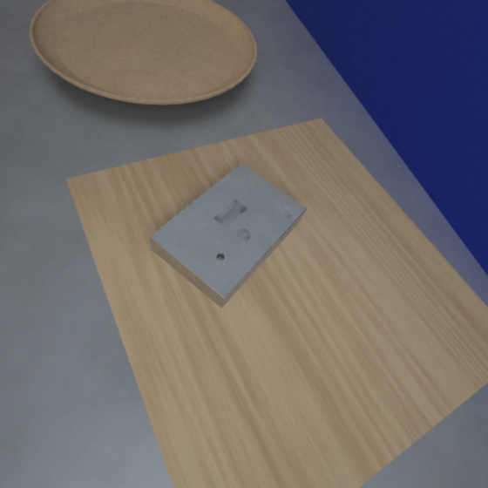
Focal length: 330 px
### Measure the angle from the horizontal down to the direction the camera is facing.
57 deg

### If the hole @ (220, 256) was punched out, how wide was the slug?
0.7 cm

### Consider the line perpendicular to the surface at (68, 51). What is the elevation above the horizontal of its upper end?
90 deg

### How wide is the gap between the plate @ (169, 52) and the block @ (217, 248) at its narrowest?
10.6 cm

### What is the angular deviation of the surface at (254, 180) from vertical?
90 deg

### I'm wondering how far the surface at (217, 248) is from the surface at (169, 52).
31.1 cm

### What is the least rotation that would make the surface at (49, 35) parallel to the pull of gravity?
66 deg

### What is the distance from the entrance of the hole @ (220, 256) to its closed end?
0.6 cm

